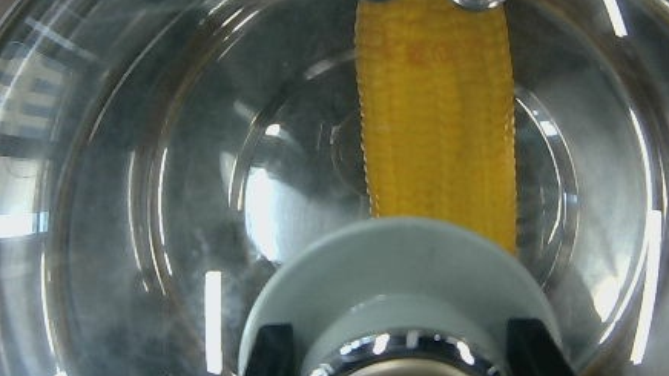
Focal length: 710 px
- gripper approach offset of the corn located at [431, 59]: 6.1 cm.
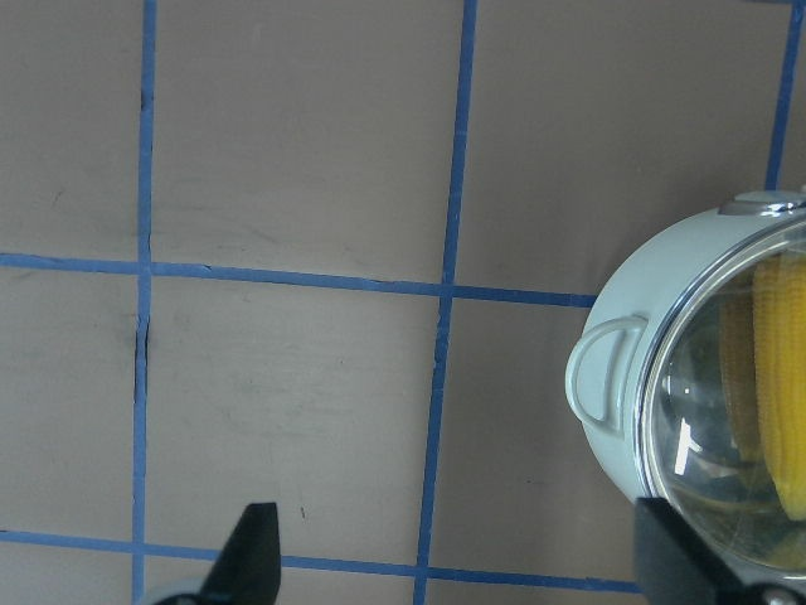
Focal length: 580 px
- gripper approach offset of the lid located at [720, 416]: 25.8 cm.
